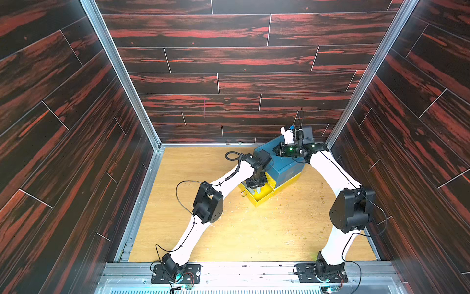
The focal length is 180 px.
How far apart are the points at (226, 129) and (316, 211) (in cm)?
70.9
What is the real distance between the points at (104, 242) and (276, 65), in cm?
110.0
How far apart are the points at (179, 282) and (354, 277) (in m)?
0.72
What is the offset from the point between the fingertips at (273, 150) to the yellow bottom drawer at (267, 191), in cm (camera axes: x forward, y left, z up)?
8.3, 1.9, -22.1
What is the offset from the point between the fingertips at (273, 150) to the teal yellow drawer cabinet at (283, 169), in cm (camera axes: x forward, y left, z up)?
-8.7, -2.5, -9.4
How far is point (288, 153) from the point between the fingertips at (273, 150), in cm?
13.0
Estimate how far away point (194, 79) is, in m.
0.90
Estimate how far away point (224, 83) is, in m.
0.91
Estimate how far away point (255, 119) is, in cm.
109.5
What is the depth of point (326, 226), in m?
0.88
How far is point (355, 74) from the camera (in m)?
0.89
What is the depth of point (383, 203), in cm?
80.6
